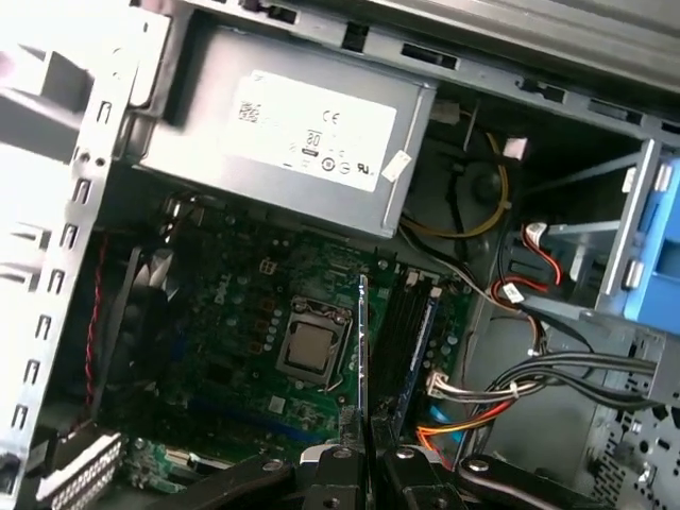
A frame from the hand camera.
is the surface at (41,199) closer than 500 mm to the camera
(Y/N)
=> Y
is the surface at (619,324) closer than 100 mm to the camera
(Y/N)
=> N
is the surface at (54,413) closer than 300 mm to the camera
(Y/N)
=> Y
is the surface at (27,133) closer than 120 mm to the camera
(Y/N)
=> N
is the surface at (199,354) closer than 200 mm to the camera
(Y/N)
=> N
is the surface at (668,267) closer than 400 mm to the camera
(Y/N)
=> Y
